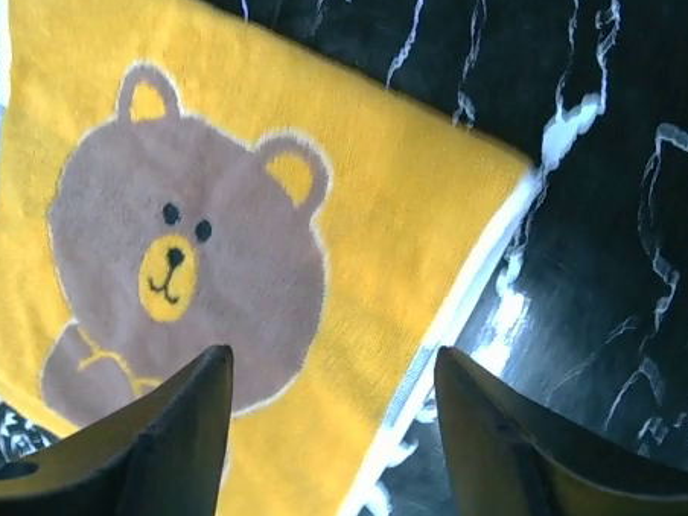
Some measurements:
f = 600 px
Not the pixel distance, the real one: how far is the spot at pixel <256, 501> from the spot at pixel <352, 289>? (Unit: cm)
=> 12.9 cm
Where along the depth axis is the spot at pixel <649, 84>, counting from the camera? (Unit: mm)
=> 205 mm
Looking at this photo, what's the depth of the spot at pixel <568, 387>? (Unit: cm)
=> 23.6 cm
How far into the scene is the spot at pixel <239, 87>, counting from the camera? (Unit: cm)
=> 24.7 cm
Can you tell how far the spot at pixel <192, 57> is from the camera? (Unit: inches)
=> 9.9 in
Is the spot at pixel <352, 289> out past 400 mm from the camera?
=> No
